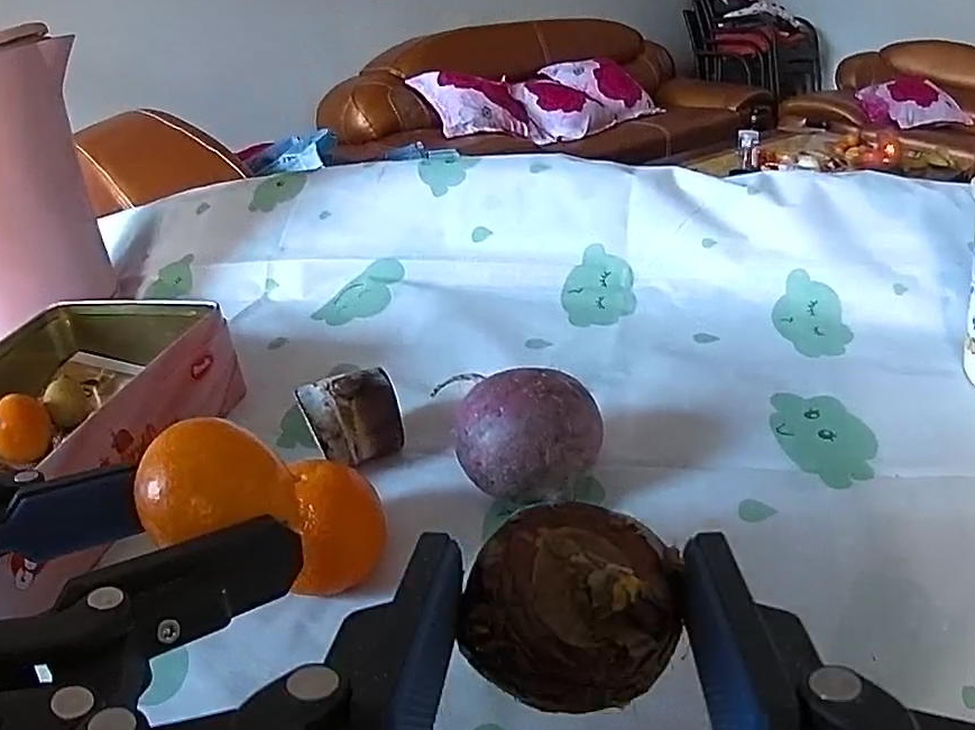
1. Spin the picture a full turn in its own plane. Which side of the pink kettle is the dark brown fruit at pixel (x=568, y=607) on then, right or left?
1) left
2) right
2)
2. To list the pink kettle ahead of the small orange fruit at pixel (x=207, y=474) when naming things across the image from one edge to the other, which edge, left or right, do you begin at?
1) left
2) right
1)
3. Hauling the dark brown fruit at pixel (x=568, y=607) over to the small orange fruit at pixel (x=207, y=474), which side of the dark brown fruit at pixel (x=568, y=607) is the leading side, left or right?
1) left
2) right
1)
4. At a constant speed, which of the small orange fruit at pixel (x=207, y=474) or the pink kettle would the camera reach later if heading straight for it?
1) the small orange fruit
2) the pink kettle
2)
